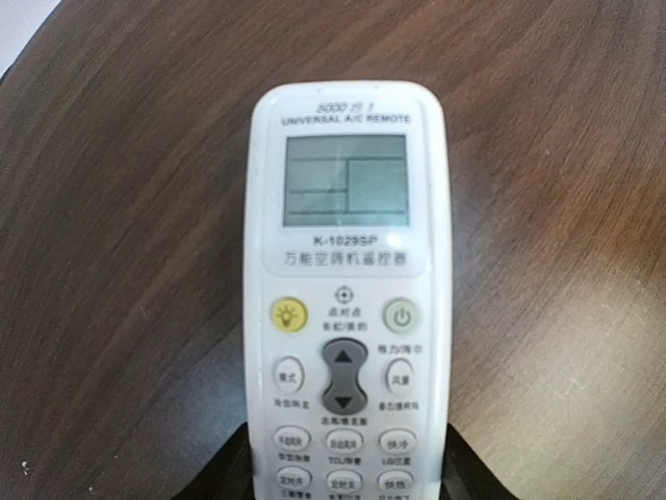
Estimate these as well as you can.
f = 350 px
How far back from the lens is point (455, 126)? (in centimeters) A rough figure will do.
10
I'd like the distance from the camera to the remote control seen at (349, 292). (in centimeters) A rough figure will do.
8
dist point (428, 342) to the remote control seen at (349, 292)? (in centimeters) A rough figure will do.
2
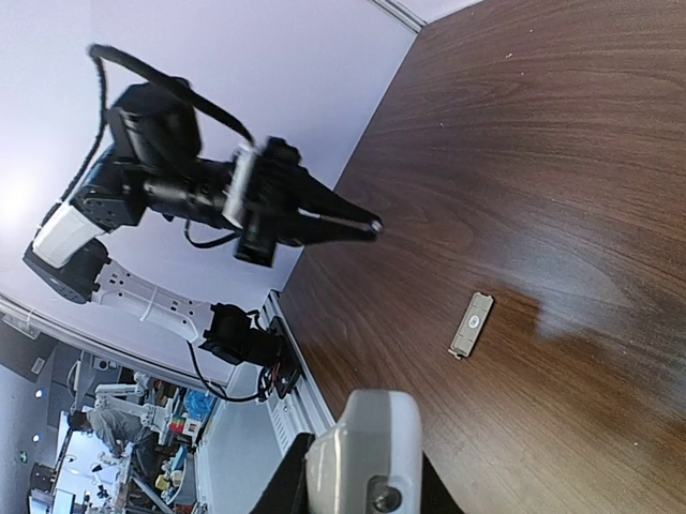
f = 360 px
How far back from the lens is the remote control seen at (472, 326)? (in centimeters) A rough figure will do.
31
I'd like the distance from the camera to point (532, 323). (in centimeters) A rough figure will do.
26
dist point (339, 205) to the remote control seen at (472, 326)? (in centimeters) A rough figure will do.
16
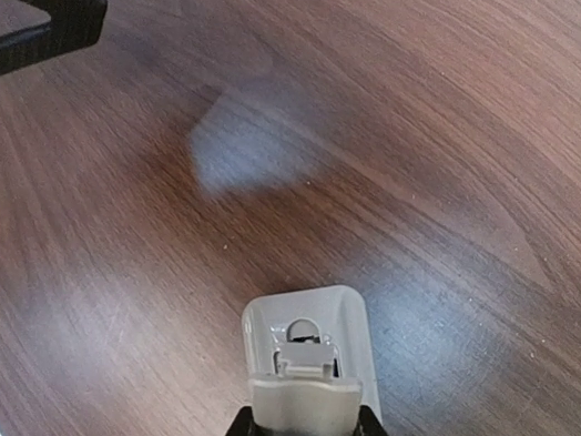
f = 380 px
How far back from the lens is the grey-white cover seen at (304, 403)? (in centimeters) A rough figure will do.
7
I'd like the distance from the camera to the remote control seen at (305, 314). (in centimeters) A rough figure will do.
14
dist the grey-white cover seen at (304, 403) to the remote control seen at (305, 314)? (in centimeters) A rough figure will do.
7
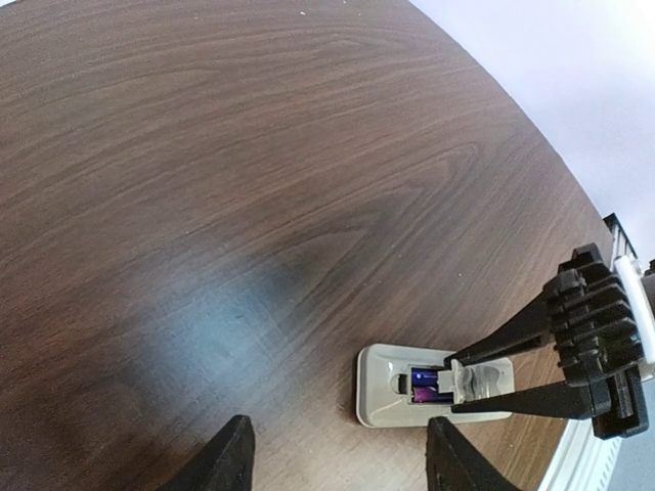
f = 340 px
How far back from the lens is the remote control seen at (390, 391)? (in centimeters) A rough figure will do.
18
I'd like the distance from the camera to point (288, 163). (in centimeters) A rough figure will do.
24
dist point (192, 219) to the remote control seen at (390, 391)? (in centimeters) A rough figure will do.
15
